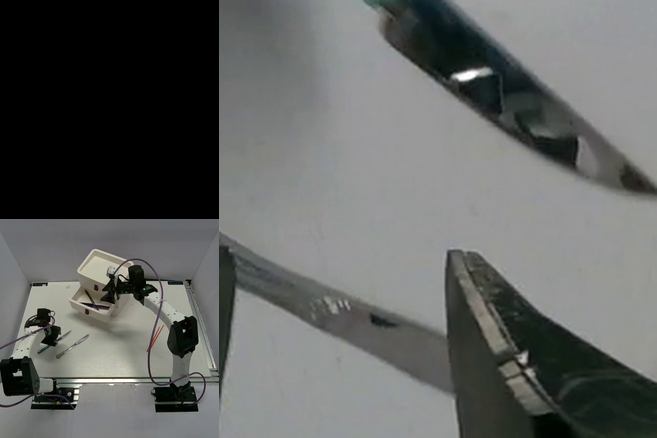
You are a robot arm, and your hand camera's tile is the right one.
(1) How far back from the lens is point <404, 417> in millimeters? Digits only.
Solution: 301
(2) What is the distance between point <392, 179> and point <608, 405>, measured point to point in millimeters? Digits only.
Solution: 149
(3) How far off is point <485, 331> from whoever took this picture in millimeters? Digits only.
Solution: 103
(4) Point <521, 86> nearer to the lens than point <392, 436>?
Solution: Yes
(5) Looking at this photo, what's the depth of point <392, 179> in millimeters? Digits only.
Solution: 221
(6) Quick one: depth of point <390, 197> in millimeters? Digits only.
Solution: 226
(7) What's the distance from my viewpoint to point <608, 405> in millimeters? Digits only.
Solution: 78
